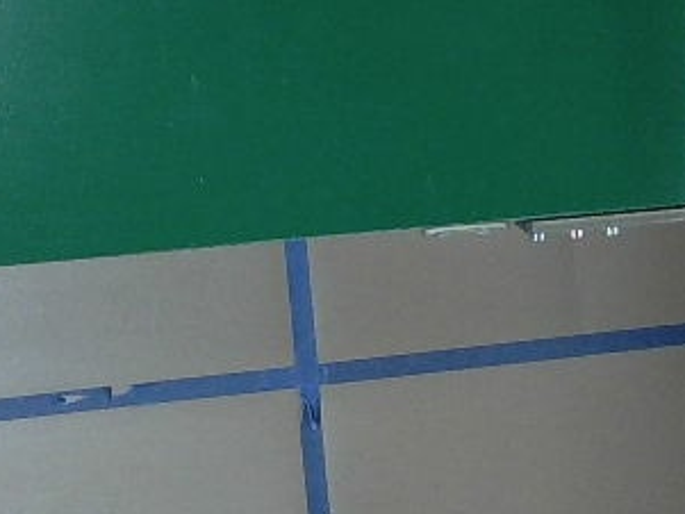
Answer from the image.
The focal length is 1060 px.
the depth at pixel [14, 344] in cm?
roughly 47.3 cm
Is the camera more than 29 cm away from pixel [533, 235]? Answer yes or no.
yes
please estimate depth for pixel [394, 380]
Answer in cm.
roughly 48.5 cm
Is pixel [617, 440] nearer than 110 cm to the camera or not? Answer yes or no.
yes
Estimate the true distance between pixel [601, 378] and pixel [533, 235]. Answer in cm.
roughly 11.7 cm
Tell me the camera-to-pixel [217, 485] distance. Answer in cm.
roughly 49.0 cm
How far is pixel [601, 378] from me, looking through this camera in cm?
roughly 49.0 cm
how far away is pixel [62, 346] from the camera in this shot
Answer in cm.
roughly 47.4 cm
